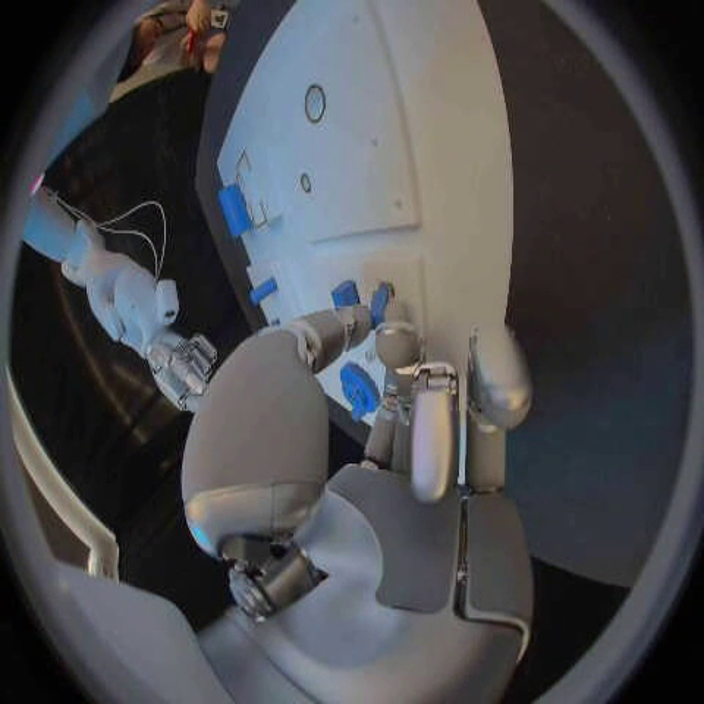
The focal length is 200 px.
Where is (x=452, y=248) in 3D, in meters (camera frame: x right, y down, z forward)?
(0.058, -0.048, 0.102)

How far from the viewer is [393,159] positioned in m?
0.090

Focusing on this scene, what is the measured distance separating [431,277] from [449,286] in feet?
0.040

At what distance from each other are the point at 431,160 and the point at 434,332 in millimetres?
92

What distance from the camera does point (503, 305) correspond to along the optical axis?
0.096 m

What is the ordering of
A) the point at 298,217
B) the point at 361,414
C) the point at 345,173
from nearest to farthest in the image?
the point at 345,173 → the point at 298,217 → the point at 361,414

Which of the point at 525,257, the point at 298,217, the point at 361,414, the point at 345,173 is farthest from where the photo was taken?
the point at 361,414

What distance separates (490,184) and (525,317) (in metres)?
0.063

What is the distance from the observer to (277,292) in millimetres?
284

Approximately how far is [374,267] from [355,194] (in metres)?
0.045

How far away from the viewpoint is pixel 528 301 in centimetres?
8.5

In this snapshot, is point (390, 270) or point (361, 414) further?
point (361, 414)

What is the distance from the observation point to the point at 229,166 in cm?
21.1

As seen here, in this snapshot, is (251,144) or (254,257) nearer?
(251,144)

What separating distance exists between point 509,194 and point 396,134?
0.211ft

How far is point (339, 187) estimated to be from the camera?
4.74 inches

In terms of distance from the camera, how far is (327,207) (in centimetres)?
13.6

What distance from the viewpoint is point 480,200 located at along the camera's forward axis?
0.258 ft

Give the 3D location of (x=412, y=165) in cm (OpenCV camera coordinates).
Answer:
(3.3, -8.3, 8.9)

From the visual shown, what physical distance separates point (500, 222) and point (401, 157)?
0.197ft

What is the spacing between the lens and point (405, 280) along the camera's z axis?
12.9 centimetres

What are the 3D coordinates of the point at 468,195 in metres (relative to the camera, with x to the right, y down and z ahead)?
(0.060, -0.065, 0.081)
